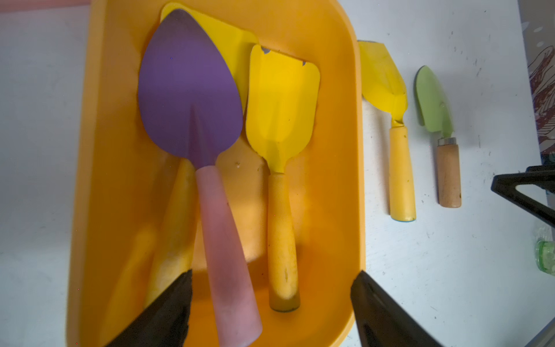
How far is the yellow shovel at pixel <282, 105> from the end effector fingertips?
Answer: 0.131 m
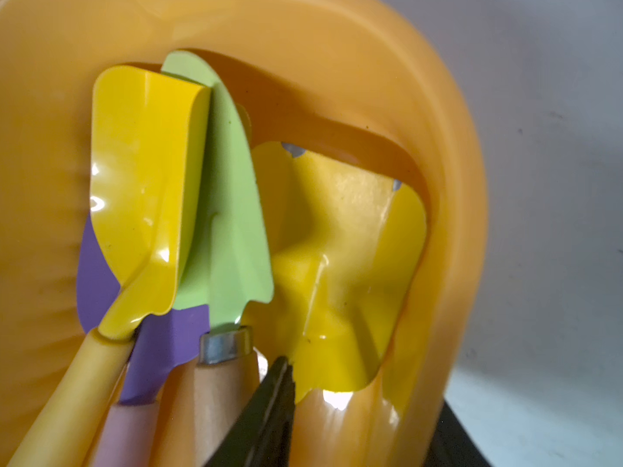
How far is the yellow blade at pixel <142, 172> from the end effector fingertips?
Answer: 0.098 m
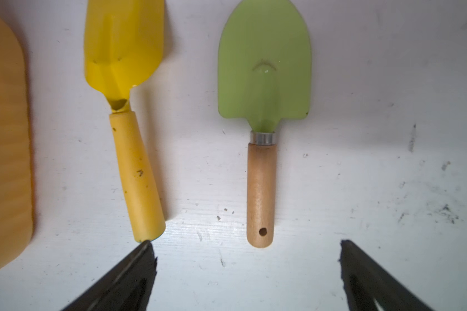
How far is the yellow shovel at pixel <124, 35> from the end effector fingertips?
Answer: 0.148 m
